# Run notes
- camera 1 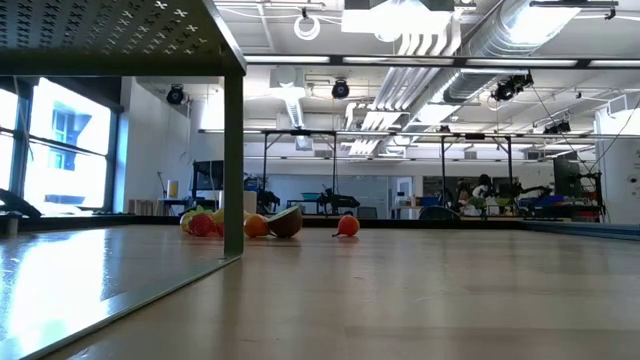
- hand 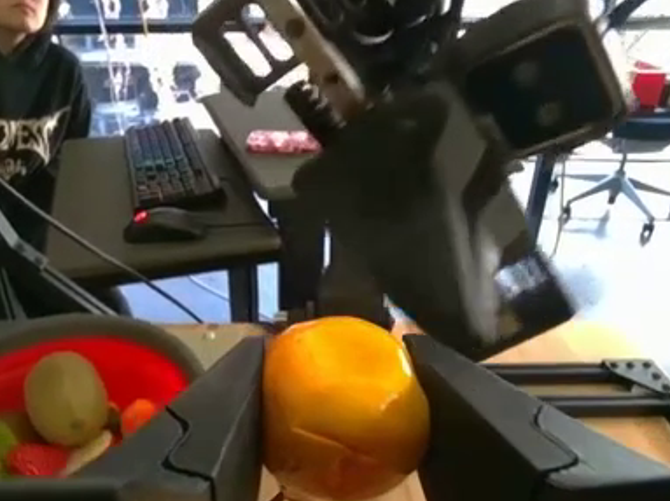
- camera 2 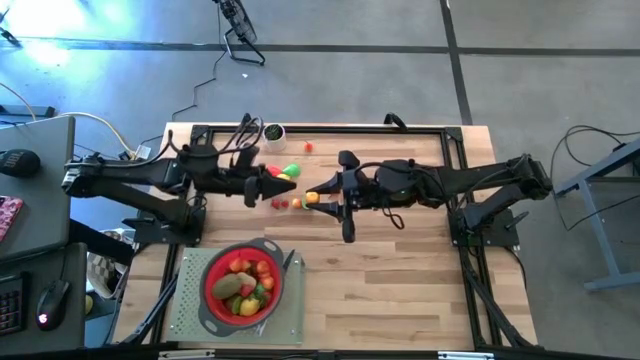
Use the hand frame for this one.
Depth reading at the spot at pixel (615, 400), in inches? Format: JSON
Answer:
{"value_in": 26.3}
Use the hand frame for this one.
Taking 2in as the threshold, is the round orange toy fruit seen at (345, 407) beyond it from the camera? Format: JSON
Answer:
{"value": true}
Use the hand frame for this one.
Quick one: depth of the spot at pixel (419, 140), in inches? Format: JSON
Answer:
{"value_in": 7.1}
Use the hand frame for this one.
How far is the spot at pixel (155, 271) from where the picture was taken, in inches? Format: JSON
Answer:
{"value_in": 31.9}
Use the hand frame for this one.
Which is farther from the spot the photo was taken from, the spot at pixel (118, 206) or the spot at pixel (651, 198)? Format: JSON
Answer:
{"value": "spot at pixel (651, 198)"}
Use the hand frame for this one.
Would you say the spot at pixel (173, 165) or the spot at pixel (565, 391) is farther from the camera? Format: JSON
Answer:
{"value": "spot at pixel (173, 165)"}
